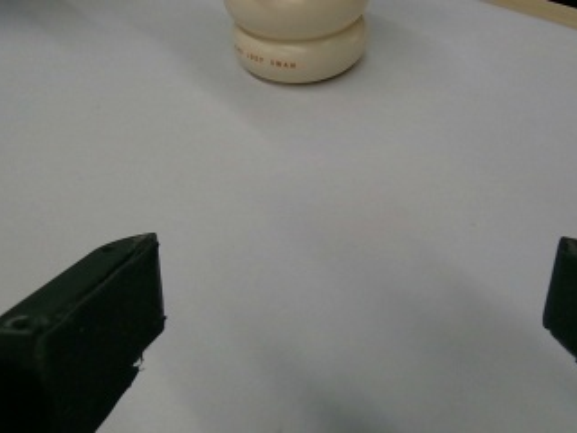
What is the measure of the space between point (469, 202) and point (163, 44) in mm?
284

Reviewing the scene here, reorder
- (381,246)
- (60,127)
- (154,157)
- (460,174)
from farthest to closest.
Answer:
(60,127) → (154,157) → (460,174) → (381,246)

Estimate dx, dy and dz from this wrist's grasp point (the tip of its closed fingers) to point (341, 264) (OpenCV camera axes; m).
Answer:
(0.010, 0.017, 0.078)

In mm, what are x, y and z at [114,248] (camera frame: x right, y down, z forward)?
(-34, 6, 80)

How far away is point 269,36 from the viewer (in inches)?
10.14

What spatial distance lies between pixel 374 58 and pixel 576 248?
26.7 cm

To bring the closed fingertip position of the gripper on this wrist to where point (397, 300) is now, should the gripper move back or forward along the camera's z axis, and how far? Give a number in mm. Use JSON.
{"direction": "forward", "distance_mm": 63}

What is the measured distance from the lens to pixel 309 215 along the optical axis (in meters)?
0.210

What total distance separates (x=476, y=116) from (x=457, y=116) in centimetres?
1.3

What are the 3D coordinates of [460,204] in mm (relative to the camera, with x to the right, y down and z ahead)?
(93, -6, 207)

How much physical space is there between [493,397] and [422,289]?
2.01 inches

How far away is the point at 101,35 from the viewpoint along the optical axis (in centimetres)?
36.1

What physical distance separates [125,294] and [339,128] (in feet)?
0.671

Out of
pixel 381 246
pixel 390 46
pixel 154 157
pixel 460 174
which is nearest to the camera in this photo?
pixel 381 246

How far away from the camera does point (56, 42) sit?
35.5cm

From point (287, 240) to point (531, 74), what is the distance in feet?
0.751

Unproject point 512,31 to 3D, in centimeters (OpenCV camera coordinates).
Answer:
(19.1, -15.8, 32.0)

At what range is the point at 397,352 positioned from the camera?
0.525 feet

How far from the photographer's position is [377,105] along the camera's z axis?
26.7cm

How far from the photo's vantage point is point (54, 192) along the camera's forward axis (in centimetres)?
23.6

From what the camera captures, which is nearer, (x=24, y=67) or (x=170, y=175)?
(x=170, y=175)

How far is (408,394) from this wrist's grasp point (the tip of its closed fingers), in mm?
79

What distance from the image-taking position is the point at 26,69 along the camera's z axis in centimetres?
32.8

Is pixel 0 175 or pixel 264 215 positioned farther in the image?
pixel 0 175

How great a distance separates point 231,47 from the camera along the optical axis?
1.086 ft

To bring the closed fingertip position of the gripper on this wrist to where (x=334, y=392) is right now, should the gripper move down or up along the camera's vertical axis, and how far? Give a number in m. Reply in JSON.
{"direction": "down", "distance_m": 0.063}
